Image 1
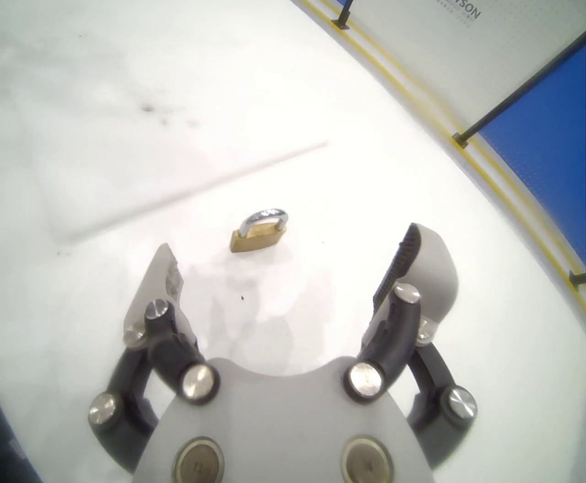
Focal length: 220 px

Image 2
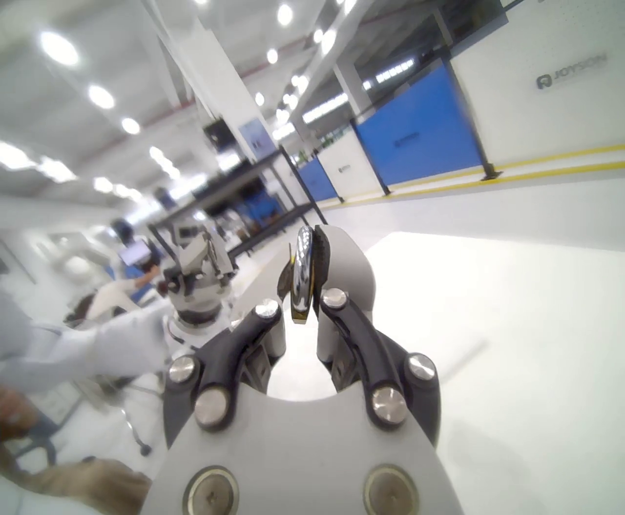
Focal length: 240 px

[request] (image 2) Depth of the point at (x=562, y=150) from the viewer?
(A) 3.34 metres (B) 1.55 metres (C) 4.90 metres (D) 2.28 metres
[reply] (B)
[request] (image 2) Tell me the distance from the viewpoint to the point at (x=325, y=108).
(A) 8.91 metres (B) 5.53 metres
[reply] (B)
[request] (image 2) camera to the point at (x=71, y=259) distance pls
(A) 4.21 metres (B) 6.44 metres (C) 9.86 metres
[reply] (A)
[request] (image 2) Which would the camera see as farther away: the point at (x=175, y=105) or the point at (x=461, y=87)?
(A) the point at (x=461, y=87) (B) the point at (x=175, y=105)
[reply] (B)
